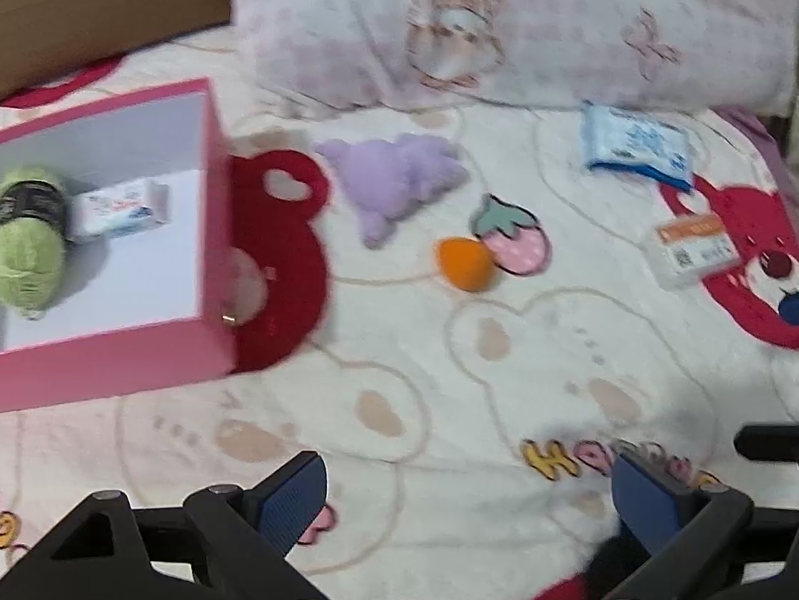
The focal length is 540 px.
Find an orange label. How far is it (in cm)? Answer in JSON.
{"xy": [695, 247], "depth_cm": 46.5}
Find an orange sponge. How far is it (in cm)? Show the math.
Location: (467, 262)
Opposite edges: (436, 265), (498, 265)
Span in pixels = 498 − 436 = 62 px
True span ≈ 5.0 cm
Distance from the camera = focal length × true span / span in pixels = 540 × 5.0 / 62 = 43.5 cm
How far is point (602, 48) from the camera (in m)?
0.476
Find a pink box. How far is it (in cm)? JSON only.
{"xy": [100, 359], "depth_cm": 28.2}
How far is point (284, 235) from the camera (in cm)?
42.3
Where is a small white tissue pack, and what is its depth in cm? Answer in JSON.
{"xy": [125, 208], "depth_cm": 37.6}
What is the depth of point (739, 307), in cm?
48.3
